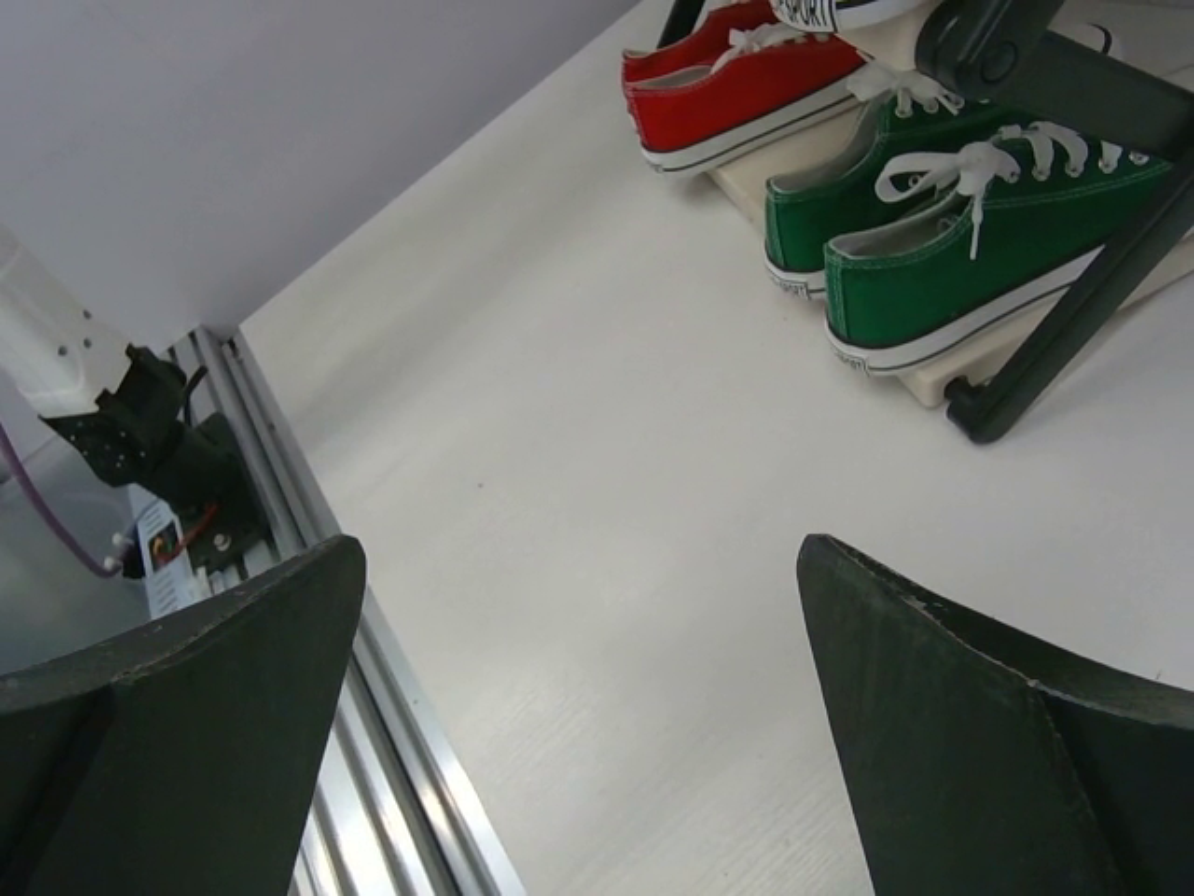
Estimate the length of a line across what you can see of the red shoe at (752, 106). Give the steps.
True size ≈ 7.4 cm
Edges: (727, 47), (767, 140)
Size in the image = sqrt((767 - 727)^2 + (140 - 47)^2) = 101 px
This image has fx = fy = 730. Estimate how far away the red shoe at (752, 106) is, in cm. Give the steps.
Distance from the camera = focal length * true size / size in the image = 730 * 7.4 / 101 = 53.5 cm
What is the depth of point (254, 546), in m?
0.586
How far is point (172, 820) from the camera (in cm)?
8.1
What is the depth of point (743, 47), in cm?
54.8
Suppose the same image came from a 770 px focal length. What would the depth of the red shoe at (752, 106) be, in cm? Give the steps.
Distance from the camera = focal length * true size / size in the image = 770 * 7.4 / 101 = 56.4 cm
